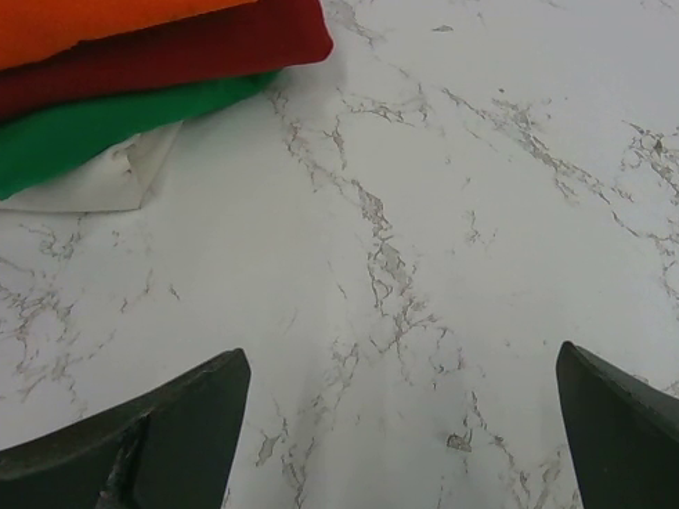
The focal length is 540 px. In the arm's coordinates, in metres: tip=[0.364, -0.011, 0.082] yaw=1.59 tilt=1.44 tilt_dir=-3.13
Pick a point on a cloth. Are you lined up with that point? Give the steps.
Cloth: at (10, 158)
Where the gripper would land, going straight down: (401, 439)
Error right in the picture ≈ -0.152 m
Error up in the picture ≈ 0.093 m
Picture right, in the arm's axes = (cos(yaw), sin(yaw)) = (cos(1.59), sin(1.59)) = (-0.019, 1.000)
Picture up, in the arm's axes = (-sin(yaw), cos(yaw)) = (-1.000, -0.019)
Move = error right × picture right + error up × picture up = -0.152 × (-0.019, 1.000) + 0.093 × (-1.000, -0.019) = (-0.090, -0.154) m
New position = tip + move = (0.364, -0.011) + (-0.090, -0.154) = (0.274, -0.165) m
Distance to move = √((-0.090)² + (-0.154)²) = 0.178 m
Lined up (within 0.02 m)? 0.178 ≥ 0.02, so no
